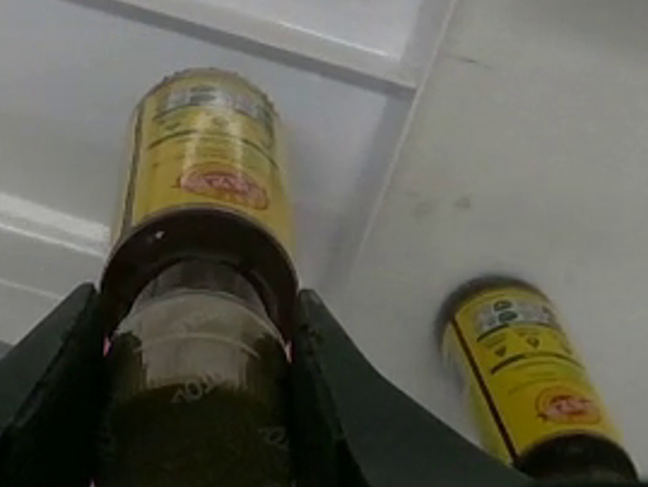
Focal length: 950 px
| direct distance the cap at (x=191, y=435)–the spot at (x=85, y=403) | 15 mm |
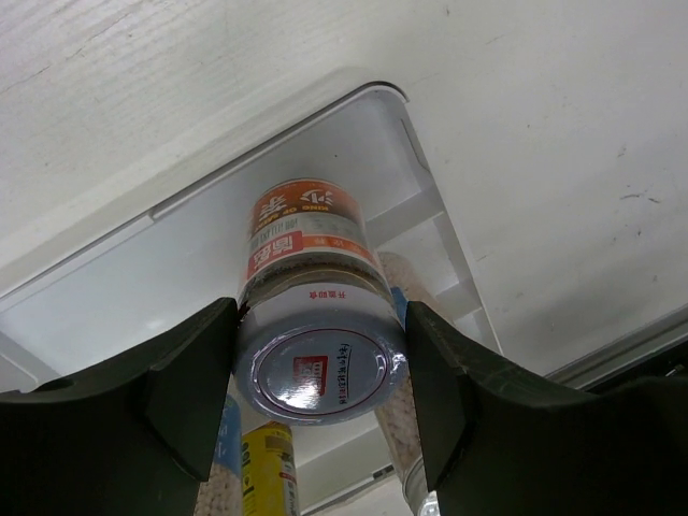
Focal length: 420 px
| direct distance the white shaker jar at (x=314, y=312)–the spot at (x=318, y=446) | 274 mm |
